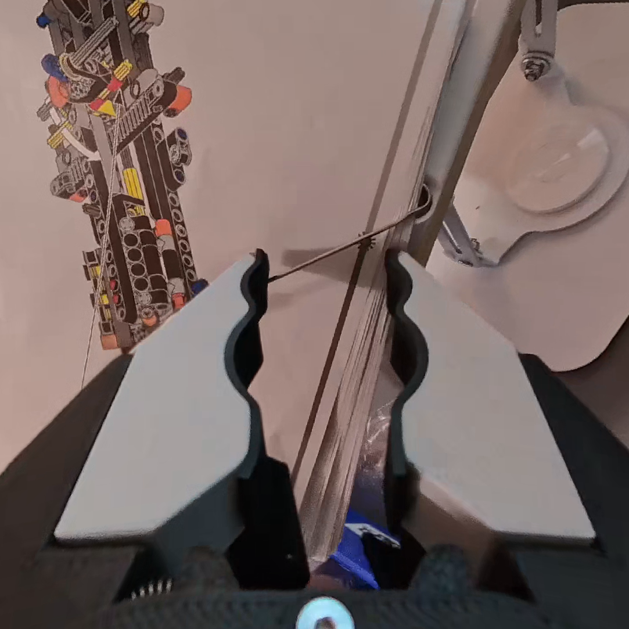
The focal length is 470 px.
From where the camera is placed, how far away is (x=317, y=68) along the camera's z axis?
136mm

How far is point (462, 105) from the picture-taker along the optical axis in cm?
14.3

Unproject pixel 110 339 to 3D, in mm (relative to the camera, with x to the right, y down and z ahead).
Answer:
(-72, 8, 168)

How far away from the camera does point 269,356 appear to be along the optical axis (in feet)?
0.53

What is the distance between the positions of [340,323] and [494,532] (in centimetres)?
9.8

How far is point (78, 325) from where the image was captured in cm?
16.8

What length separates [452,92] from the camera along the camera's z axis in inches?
5.66

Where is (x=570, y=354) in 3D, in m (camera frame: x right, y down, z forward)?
(0.148, 0.022, 0.265)

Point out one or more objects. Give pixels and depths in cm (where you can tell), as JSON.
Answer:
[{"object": "open instruction booklet", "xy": [284, 110], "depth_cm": 14.0}, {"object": "thin wire page holder", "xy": [332, 252]}]

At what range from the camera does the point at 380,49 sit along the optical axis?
0.13 m

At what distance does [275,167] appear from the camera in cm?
14.4

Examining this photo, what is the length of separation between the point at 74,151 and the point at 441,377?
13.7cm

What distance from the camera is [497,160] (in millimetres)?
330
